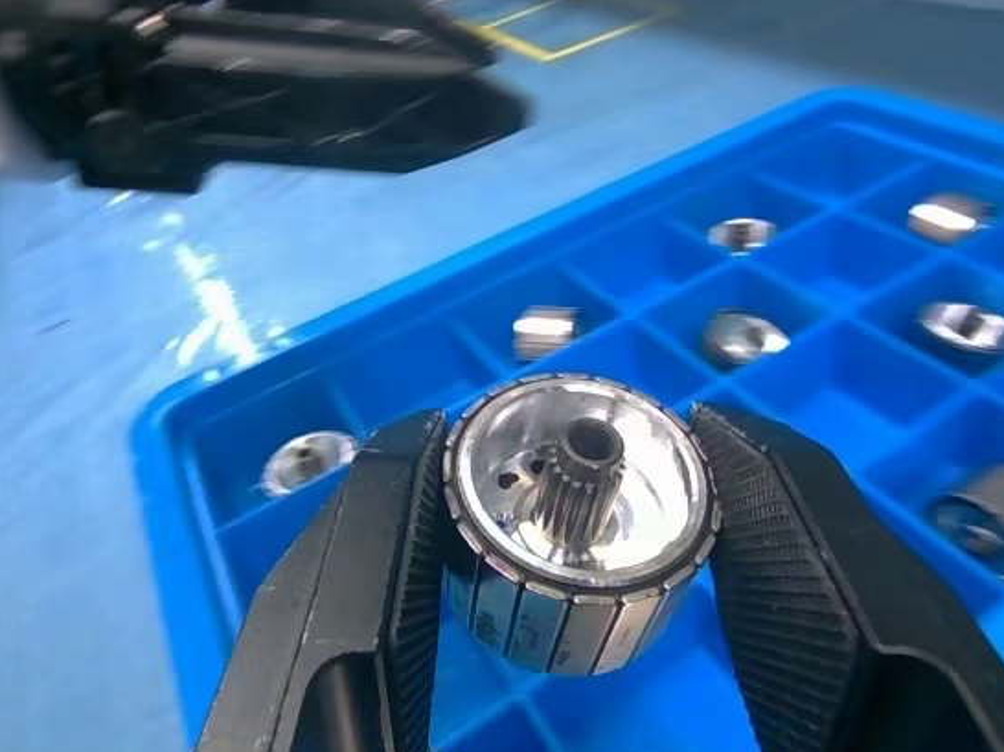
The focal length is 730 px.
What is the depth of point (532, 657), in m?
0.09
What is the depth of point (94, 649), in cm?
26.9
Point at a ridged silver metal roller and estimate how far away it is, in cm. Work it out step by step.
Pixel: (583, 510)
Opposite edges: (582, 376), (582, 673)
Apparent span = 673 − 376 = 297 px
Actual span ≈ 3.6 cm
Depth = focal length × actual span / apparent span = 730 × 3.6 / 297 = 8.8 cm
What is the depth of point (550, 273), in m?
0.29
